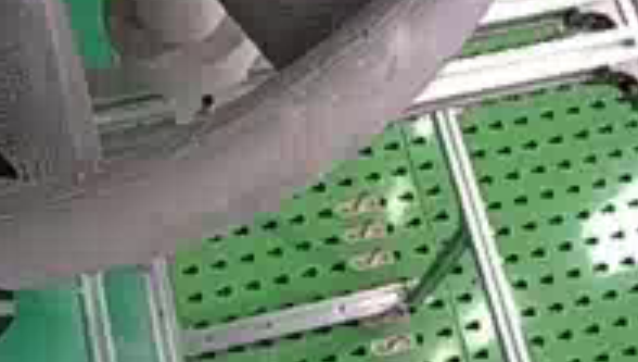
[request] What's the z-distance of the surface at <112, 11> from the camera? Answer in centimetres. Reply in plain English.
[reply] The estimated depth of the surface at <112, 11> from the camera is 30.7 cm.
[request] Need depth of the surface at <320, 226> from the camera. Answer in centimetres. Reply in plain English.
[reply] Looking through the camera, the surface at <320, 226> is about 124.7 cm away.
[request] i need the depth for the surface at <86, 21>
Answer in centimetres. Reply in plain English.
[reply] The camera sees the surface at <86, 21> at a depth of 115.2 cm.
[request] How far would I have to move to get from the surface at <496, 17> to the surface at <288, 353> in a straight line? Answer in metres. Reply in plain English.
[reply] The surface at <496, 17> and the surface at <288, 353> are 0.854 m apart.
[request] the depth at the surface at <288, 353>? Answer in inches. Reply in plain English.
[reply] The z-distance from the camera to the surface at <288, 353> is 45.7 in.
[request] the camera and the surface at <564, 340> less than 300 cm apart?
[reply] yes
